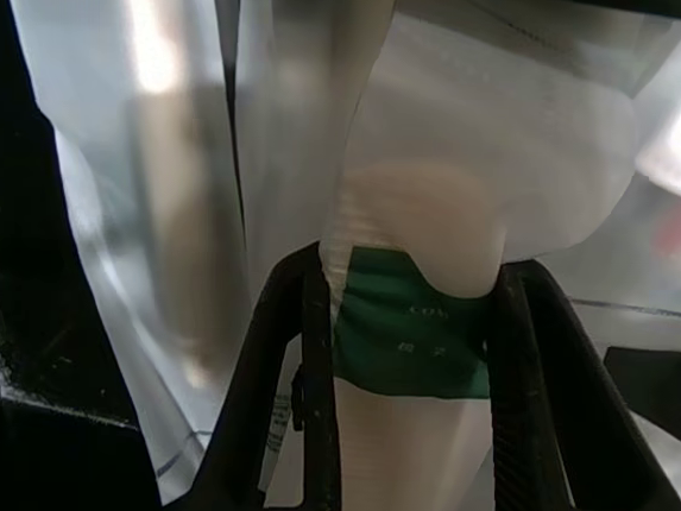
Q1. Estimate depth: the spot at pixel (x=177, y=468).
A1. About 17.8 centimeters from the camera.

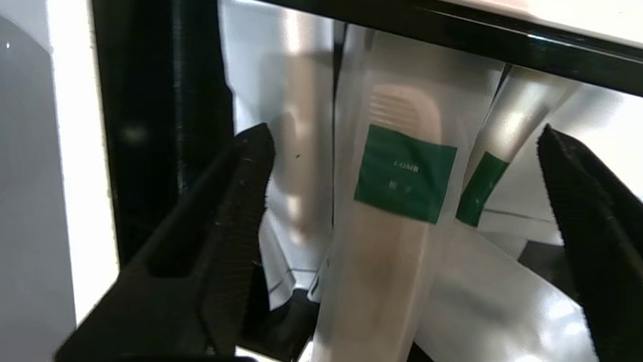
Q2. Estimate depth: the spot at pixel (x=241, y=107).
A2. About 17.3 centimeters from the camera.

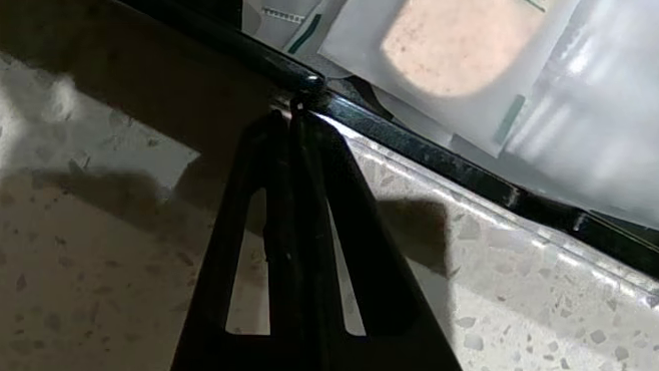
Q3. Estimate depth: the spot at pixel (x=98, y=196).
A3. About 15.0 centimeters from the camera.

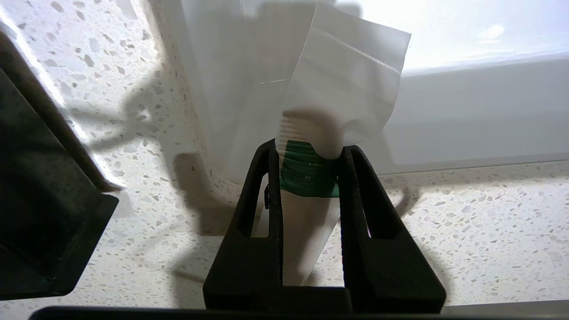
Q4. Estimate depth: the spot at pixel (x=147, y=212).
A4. About 15.2 centimeters from the camera.

